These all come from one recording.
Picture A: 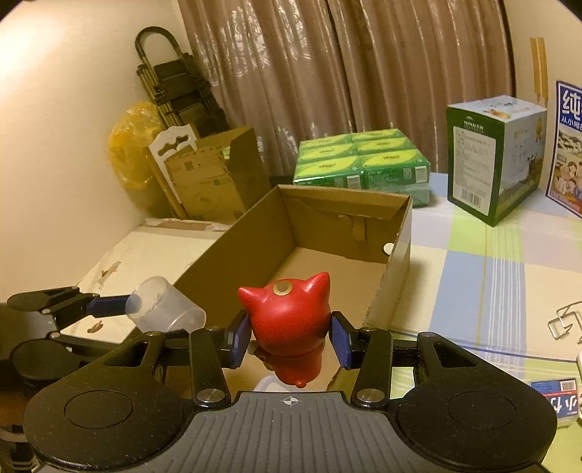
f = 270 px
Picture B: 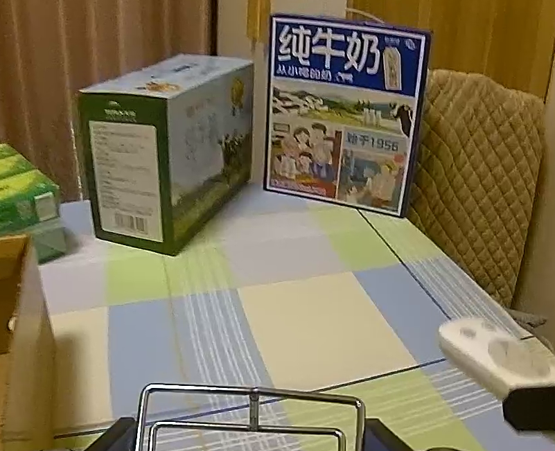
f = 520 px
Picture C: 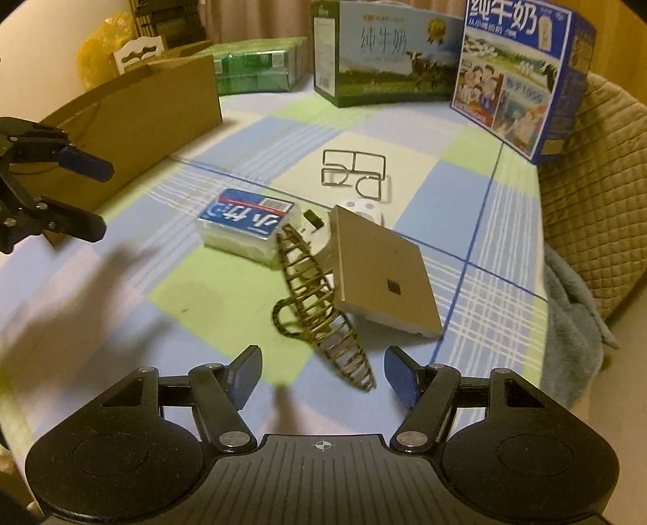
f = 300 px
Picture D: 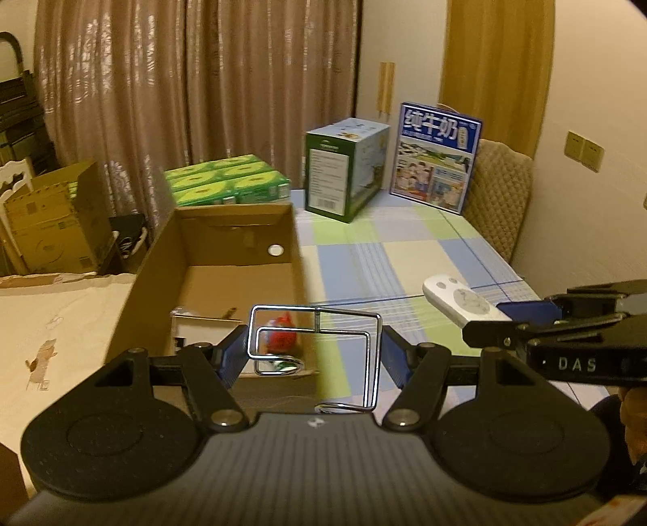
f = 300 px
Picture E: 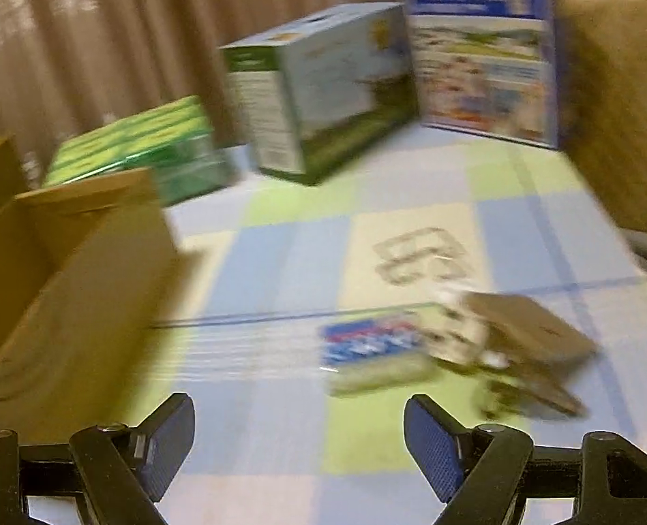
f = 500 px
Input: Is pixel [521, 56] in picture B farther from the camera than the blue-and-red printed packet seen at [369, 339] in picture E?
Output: yes
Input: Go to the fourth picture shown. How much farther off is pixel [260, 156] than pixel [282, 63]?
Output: 283 mm
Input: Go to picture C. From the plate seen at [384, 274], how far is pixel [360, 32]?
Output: 432 mm
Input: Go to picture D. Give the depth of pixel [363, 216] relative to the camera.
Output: 759 mm
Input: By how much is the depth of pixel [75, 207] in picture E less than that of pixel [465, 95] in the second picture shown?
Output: 290 mm
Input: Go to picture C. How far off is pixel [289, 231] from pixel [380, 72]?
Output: 413 mm
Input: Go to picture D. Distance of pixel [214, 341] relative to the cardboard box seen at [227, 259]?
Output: 231 mm
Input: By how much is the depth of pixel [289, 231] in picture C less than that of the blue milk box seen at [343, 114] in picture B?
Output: 503 mm
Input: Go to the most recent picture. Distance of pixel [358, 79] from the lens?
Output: 703 mm
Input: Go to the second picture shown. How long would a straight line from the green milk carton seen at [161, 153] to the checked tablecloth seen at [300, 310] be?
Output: 236 mm
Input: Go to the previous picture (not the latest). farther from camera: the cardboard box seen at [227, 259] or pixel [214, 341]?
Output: the cardboard box seen at [227, 259]
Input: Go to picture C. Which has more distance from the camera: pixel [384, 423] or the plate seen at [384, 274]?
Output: the plate seen at [384, 274]
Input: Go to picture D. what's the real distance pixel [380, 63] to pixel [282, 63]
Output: 527 mm
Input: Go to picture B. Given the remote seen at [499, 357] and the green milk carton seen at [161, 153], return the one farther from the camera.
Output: the green milk carton
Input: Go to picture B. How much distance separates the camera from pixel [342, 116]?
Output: 733 mm
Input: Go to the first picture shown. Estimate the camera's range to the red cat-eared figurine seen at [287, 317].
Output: 121 mm
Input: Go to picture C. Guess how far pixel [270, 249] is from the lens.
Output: 237 mm
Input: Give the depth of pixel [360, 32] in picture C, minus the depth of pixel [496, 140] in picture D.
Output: -488 mm
